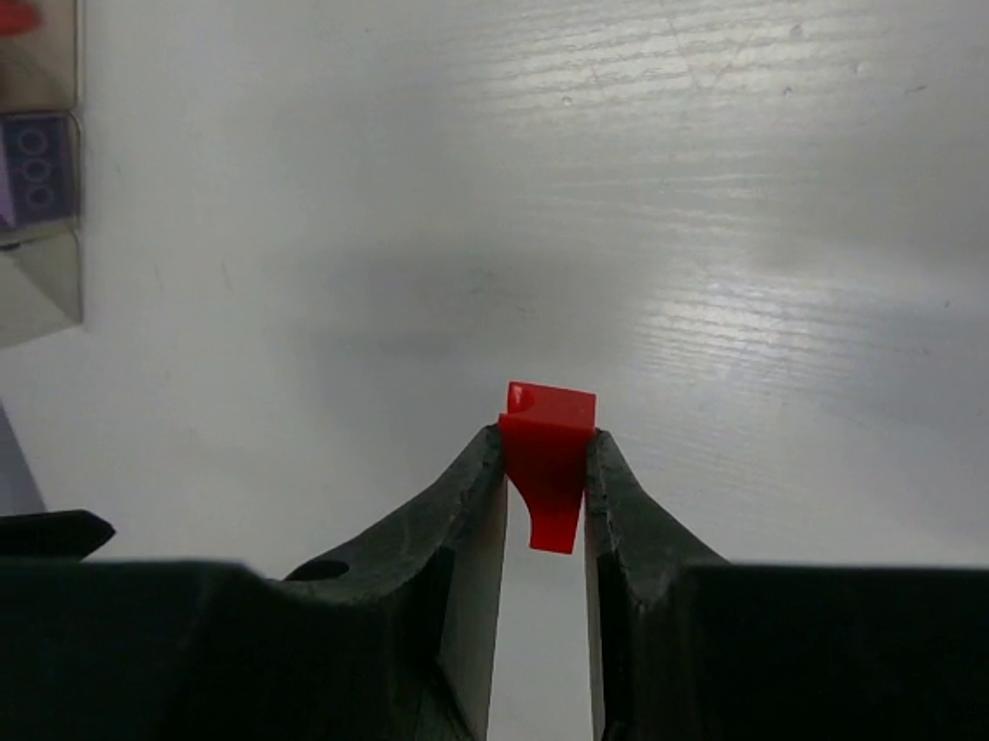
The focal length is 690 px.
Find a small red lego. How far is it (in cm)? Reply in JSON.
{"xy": [548, 426], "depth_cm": 13.4}
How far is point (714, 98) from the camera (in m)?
0.19
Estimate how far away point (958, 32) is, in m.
0.16
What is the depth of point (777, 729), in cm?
2.9
